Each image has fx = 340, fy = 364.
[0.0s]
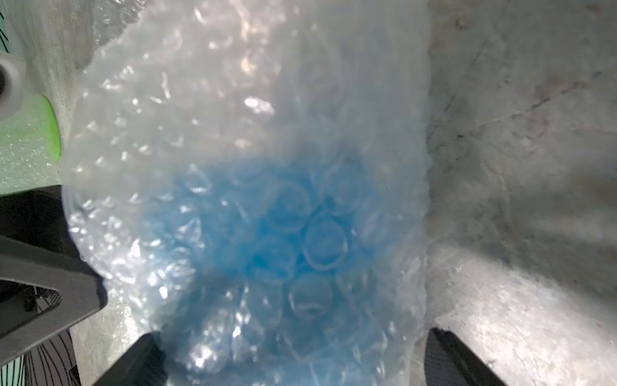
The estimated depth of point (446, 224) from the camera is 12.0 centimeters.
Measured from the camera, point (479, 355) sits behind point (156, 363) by 3.2 centimeters.
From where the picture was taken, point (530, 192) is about 10.3 centimeters away.
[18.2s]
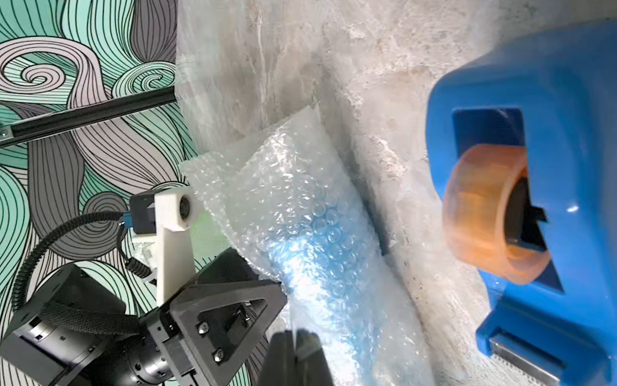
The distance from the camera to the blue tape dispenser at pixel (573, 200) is 9.4 centimeters.
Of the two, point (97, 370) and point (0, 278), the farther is point (0, 278).
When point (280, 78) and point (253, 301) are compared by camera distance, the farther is point (280, 78).
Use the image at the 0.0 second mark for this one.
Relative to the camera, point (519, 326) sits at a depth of 11.4 centimeters.
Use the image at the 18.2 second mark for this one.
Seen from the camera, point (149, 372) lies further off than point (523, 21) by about 15.4 centimeters.
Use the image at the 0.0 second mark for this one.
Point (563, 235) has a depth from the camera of 10.1 centimeters.
